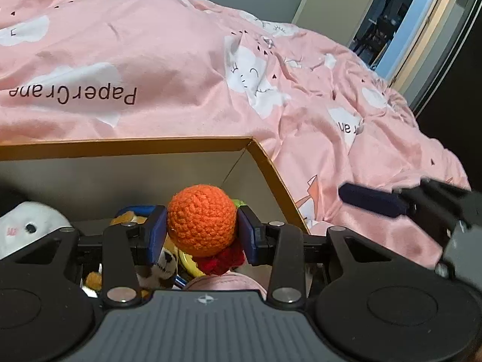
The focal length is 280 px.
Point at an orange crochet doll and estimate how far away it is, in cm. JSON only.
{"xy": [202, 220], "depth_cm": 13.6}
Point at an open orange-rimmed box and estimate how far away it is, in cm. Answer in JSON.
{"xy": [91, 145], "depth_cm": 17.7}
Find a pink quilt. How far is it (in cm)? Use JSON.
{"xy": [167, 75], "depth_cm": 37.0}
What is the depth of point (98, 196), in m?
0.221
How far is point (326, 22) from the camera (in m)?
1.899
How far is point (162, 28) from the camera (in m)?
0.400
